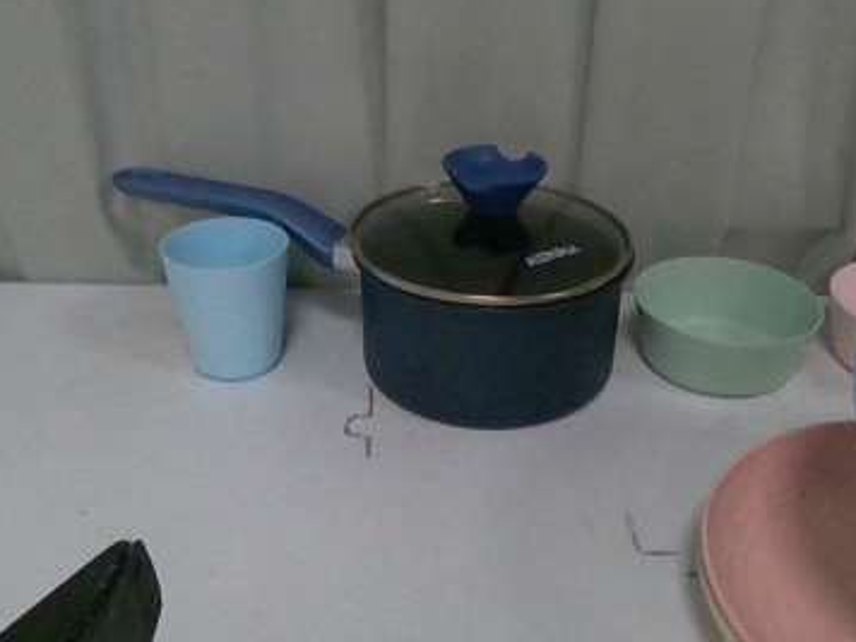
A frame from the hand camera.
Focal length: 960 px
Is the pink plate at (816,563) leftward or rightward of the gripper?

right

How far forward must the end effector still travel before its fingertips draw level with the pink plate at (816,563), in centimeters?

26.8 cm

